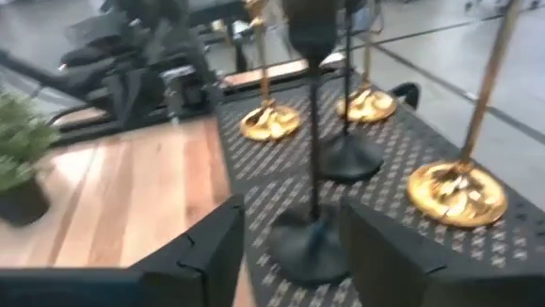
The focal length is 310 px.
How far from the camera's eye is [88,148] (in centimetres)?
60.9

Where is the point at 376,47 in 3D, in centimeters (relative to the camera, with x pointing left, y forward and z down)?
(-106.9, 317.4, -108.5)

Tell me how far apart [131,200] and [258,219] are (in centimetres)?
31.5

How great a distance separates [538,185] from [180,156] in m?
1.72

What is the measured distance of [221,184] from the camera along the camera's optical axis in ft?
1.57

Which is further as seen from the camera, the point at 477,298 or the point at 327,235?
the point at 327,235

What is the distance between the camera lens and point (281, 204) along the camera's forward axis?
0.25 metres

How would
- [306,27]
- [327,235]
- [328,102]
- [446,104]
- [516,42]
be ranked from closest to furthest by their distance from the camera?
[306,27] → [327,235] → [328,102] → [446,104] → [516,42]

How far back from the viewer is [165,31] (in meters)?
0.43

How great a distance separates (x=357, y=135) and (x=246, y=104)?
0.16m

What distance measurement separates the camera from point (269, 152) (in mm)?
304

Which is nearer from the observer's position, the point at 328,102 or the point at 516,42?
the point at 328,102

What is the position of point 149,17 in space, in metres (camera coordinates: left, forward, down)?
(0.169, 0.413, -0.186)

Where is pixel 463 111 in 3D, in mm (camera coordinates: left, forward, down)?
(-1270, 2063, -278)

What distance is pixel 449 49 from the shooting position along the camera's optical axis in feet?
9.58

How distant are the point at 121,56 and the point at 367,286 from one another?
1.366 feet

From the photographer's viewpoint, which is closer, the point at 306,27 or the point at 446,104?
the point at 306,27

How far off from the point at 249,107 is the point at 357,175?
17.3 cm

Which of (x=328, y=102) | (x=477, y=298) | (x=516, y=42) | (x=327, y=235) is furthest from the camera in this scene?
(x=516, y=42)

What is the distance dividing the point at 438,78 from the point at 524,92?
560 millimetres

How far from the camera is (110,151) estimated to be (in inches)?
23.21

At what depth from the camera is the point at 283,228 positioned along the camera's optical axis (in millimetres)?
221

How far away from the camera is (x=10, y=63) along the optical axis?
1.723ft
